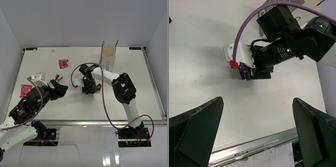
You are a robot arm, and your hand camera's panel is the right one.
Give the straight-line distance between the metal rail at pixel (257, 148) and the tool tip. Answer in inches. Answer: The metal rail at pixel (257, 148) is located 13.8 inches from the end effector's fingertips.
